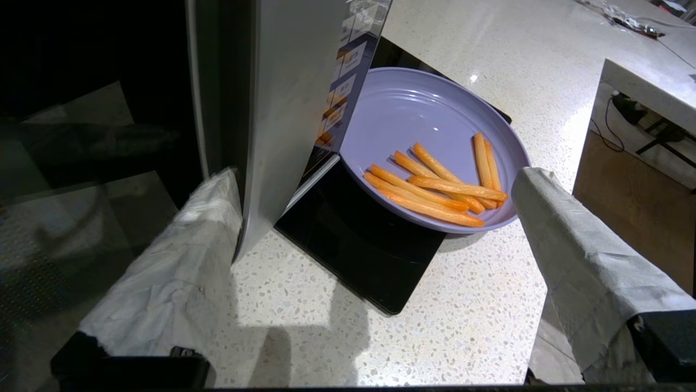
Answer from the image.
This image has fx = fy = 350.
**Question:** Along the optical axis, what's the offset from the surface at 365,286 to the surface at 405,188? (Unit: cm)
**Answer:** 4.8

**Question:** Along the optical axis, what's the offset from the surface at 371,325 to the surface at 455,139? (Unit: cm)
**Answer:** 12.1

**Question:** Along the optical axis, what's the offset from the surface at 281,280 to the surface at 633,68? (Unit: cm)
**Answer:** 39.8

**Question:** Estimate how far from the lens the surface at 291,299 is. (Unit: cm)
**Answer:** 23.2

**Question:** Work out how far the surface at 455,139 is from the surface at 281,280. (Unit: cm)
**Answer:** 22.7

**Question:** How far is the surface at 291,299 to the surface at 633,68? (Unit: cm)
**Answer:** 74.8

